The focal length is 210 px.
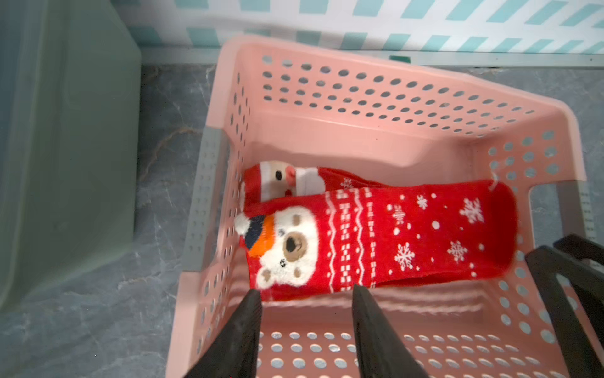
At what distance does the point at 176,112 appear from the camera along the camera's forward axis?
211 mm

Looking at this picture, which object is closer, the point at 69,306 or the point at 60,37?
the point at 60,37

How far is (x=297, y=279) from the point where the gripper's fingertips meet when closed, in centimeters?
7.4

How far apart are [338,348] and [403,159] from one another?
18.6 cm

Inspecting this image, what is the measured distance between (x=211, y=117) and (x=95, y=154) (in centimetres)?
7.4

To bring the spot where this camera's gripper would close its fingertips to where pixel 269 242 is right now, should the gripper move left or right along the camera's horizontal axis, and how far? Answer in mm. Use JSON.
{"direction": "left", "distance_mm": 27}

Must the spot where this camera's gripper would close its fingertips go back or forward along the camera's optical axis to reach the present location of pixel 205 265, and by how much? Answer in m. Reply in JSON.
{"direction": "forward", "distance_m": 0.026}

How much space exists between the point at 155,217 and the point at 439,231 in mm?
266

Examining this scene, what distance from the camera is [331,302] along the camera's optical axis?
0.204 meters

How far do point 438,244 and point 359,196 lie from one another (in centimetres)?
9.1

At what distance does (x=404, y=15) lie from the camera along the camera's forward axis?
250mm

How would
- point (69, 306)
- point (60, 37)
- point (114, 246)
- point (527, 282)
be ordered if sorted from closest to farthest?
point (60, 37) < point (114, 246) < point (69, 306) < point (527, 282)

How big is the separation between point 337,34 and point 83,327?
0.371 metres

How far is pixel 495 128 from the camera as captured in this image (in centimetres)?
22.0

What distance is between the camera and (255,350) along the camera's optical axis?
0.088 metres

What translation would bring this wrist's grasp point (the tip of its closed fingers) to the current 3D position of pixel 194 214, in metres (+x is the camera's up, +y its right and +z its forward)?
(0.034, -0.064, 0.026)

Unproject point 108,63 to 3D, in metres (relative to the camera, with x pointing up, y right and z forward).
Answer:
(0.077, -0.135, 0.145)

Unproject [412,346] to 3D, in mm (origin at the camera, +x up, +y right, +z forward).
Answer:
(-130, 92, 180)

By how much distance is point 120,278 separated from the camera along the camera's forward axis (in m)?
0.181

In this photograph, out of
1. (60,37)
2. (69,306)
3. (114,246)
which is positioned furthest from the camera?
(69,306)

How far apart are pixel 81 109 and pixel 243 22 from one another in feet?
0.583

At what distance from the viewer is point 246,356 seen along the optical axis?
8.0 cm

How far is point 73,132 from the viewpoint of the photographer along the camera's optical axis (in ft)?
0.367

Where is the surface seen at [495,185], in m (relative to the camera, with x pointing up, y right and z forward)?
(-0.002, 0.194, 0.214)

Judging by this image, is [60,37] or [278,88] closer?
[60,37]

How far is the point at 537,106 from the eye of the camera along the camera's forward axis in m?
0.185

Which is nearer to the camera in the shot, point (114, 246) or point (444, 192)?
point (114, 246)
